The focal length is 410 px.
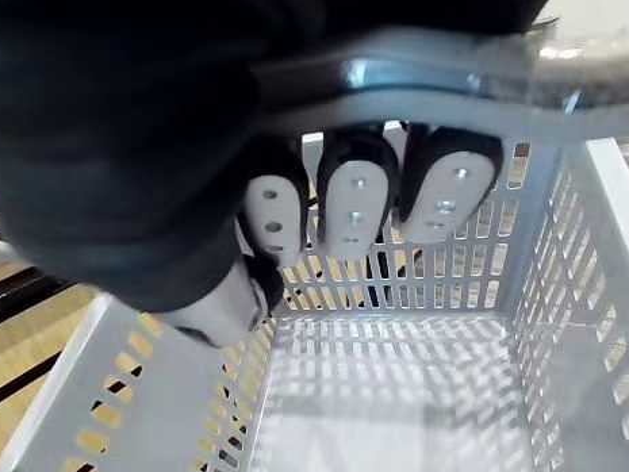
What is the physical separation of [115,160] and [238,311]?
1.90 inches

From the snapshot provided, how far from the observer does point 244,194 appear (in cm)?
7.3

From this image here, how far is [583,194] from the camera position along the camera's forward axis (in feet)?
0.63

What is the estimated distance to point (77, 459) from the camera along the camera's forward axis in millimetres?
177

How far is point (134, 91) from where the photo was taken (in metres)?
0.05

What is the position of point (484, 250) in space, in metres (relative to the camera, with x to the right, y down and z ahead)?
(0.126, 0.012, 0.320)

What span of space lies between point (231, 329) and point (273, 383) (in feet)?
0.98

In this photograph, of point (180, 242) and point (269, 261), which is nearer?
point (180, 242)

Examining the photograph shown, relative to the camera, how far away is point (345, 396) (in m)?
0.35

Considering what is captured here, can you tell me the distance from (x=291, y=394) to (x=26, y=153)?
348mm

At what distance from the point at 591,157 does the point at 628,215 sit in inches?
1.49

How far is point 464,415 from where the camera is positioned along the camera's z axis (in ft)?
1.07

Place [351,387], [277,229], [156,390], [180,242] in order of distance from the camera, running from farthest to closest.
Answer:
[351,387] > [156,390] > [277,229] > [180,242]

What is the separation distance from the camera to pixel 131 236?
2.32 inches

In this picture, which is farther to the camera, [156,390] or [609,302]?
[156,390]

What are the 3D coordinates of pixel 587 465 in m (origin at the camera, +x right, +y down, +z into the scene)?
(0.105, 0.089, 0.162)

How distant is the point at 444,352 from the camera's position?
0.36 m

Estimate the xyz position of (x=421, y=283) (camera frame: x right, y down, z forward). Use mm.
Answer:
(91, 42, 362)

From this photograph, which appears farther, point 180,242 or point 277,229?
point 277,229

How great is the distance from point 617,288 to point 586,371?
0.04m

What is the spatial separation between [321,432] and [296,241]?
28.8 cm

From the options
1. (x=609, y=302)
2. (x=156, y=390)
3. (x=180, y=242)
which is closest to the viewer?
(x=180, y=242)

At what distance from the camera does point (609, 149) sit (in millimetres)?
187
